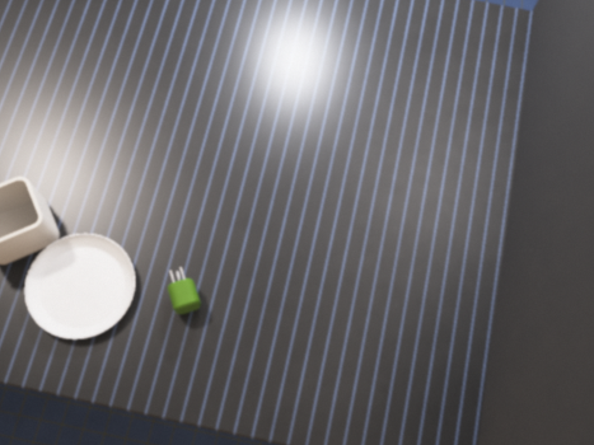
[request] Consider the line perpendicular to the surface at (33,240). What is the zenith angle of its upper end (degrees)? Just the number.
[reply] 90
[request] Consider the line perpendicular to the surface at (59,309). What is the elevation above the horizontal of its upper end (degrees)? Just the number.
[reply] 90
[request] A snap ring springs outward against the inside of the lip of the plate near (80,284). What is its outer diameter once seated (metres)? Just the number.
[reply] 0.13
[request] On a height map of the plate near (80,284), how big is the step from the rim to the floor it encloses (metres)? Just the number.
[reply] 0.01
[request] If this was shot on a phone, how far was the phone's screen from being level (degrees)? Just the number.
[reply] 20
